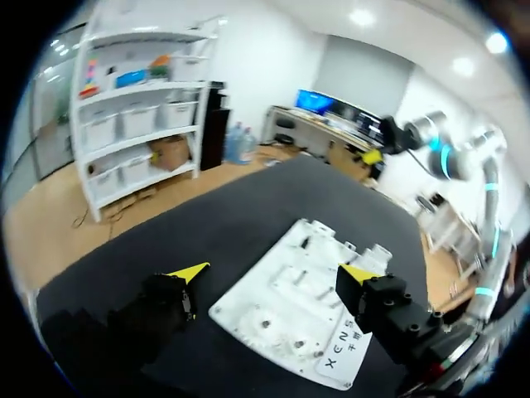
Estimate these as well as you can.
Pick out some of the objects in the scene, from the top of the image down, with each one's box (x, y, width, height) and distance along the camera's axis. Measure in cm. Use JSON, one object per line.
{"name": "white storage bin", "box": [171, 56, 36, 25], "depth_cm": 91.8}
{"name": "black cabinet", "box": [200, 82, 30, 89], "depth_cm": 150.3}
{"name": "computer monitor", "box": [296, 90, 39, 25], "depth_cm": 258.0}
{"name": "computer monitor", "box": [328, 100, 18, 18], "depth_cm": 257.2}
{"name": "white storage bin", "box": [162, 102, 36, 27], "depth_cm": 108.1}
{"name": "white storage bin", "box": [122, 105, 36, 33], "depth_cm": 86.7}
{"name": "wooden desk", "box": [262, 106, 111, 45], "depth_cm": 253.7}
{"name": "computer monitor", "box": [356, 111, 28, 33], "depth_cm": 235.4}
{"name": "blue water jug", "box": [224, 122, 19, 40], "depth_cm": 188.8}
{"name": "blue water jug", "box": [234, 128, 23, 36], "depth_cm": 193.3}
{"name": "cardboard box", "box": [149, 136, 41, 36], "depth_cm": 126.0}
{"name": "white storage bin", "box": [121, 155, 31, 30], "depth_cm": 107.3}
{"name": "white plastic board", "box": [209, 220, 162, 171], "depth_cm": 22.9}

